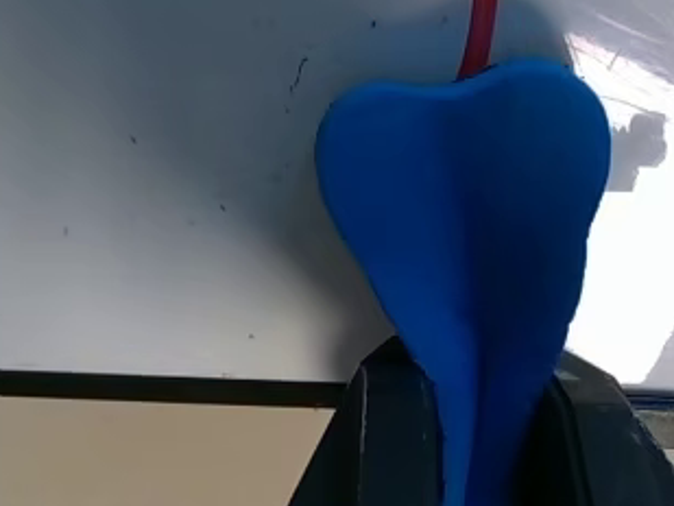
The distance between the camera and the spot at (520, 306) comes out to 104 millimetres.
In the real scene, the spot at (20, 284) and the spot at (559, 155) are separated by 78 millimetres, point to point.
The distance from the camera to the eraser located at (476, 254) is 103 millimetres.
